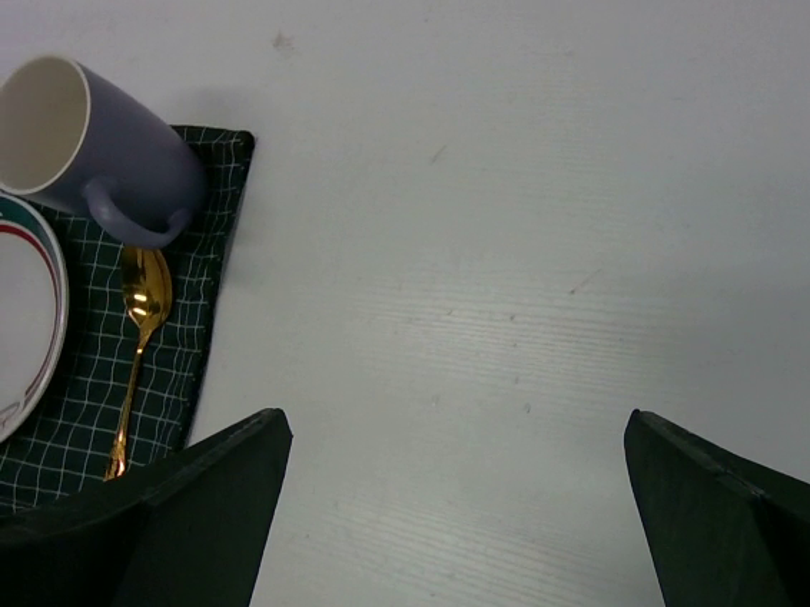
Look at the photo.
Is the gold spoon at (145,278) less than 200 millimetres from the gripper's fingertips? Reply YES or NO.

NO

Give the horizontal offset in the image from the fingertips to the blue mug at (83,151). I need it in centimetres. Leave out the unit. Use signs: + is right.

-19.4

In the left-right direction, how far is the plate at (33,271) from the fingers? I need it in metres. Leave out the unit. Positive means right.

-0.316

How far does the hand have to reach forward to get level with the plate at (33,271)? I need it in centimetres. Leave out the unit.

23.0

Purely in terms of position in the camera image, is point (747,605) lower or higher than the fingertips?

lower

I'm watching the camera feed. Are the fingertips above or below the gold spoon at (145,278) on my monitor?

below

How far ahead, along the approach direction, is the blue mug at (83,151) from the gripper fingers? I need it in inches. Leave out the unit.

7.2

